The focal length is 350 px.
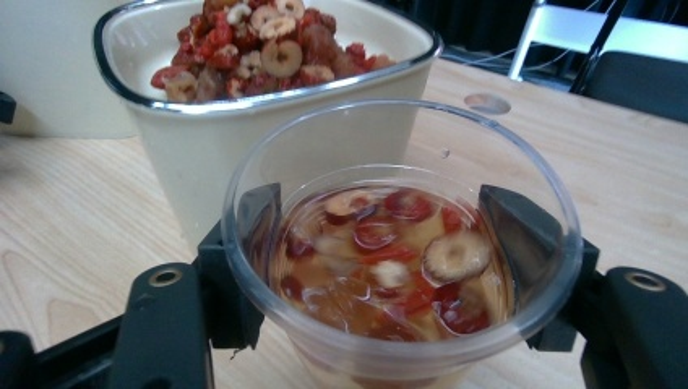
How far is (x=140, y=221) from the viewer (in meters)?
0.244

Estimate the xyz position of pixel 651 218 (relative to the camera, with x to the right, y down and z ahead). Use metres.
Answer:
(0.230, 0.018, 0.262)

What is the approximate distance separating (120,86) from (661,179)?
15.27 inches

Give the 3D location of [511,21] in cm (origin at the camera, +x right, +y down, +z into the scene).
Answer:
(89.2, -91.4, 185.4)

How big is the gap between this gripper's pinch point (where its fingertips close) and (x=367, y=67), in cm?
9.3

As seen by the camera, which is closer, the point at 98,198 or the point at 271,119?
the point at 271,119

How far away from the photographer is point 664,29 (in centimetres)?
133.7

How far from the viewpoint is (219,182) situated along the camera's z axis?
0.438ft

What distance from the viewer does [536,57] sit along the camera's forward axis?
1.833 metres

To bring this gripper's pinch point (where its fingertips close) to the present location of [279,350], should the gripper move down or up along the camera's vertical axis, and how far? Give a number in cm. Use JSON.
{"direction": "down", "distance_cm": 7.4}

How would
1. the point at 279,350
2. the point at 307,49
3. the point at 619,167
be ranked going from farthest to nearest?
1. the point at 619,167
2. the point at 279,350
3. the point at 307,49

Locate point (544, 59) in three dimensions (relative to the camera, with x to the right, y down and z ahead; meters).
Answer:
(1.045, -0.703, 1.821)

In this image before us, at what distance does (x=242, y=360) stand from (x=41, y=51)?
0.893 ft

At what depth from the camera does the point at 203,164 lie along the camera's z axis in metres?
0.126

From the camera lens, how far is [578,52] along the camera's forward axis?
172.7 centimetres

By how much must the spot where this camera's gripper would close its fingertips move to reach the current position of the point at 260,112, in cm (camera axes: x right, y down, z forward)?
(-3.6, -3.3, 0.2)

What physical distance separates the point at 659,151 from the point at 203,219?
39.8 centimetres

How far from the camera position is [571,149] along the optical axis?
0.326m

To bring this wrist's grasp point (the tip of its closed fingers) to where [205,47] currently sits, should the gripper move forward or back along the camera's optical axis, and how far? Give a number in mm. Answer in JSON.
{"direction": "forward", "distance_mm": 40}

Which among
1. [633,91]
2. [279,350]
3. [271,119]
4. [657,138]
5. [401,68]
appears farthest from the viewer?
[633,91]

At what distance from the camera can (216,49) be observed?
15.0cm

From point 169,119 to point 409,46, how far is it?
0.121 meters

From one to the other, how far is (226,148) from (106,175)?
8.61 inches

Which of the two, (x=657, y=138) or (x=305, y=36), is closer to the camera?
(x=305, y=36)

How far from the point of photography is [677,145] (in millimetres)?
335

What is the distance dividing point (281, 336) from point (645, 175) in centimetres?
32.4

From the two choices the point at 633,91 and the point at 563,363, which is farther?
the point at 633,91
